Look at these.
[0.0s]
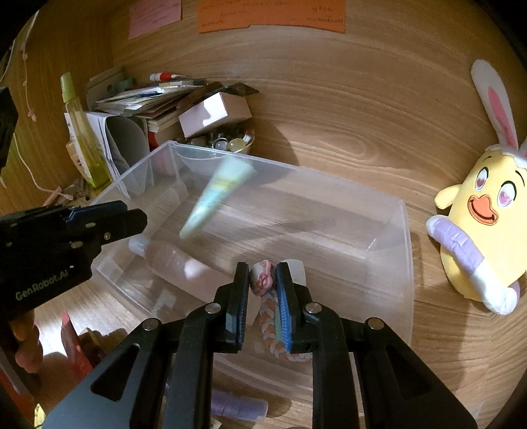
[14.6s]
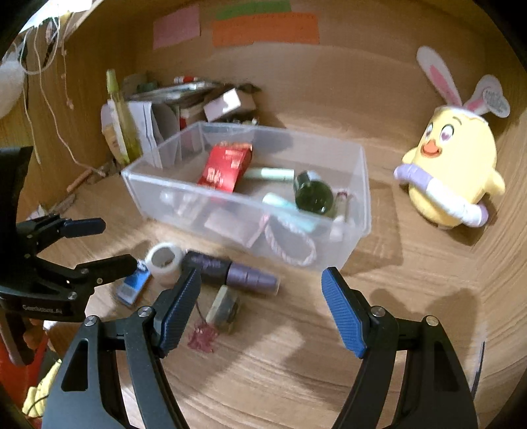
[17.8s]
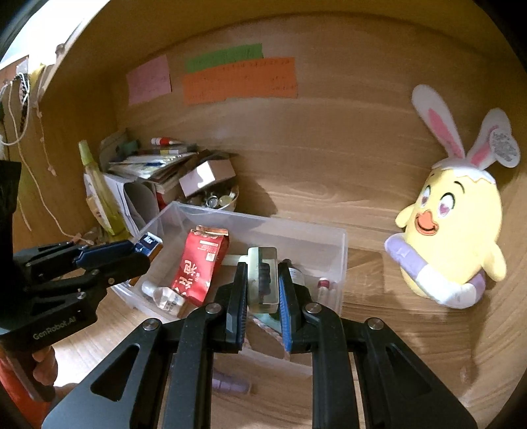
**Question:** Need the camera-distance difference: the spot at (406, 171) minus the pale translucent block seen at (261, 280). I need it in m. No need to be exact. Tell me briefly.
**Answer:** Around 0.14 m deeper.

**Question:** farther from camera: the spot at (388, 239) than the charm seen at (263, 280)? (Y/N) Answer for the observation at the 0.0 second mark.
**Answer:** Y

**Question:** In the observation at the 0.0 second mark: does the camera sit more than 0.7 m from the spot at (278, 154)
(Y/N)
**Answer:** N

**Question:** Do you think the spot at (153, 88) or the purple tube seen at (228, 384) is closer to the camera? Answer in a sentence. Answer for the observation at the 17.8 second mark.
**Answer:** It looks like the purple tube seen at (228, 384) is nearer.

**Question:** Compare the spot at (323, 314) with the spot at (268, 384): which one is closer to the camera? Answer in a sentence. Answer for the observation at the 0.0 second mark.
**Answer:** The spot at (323, 314) sits closer.

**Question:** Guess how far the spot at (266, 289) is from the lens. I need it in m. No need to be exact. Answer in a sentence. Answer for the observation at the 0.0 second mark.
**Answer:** The spot at (266, 289) sits about 0.11 m away.

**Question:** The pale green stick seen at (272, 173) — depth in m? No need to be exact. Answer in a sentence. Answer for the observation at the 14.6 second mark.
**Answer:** I'd say 0.29 m.

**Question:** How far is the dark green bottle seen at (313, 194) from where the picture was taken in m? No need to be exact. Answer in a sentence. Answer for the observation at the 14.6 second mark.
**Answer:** The depth is 0.21 m.

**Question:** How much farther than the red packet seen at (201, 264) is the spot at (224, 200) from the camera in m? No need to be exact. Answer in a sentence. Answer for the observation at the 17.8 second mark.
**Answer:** It's 0.08 m farther away.

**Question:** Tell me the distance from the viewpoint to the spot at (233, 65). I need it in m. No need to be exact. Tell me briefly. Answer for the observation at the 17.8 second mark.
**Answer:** 0.25 m, roughly.

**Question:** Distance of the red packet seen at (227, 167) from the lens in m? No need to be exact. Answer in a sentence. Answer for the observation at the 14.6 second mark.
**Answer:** Its depth is about 0.27 m.

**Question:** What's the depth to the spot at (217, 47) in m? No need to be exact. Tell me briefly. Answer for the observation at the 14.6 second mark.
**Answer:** Looks like 0.29 m.

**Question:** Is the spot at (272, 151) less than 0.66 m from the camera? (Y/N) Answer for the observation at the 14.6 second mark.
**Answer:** Y

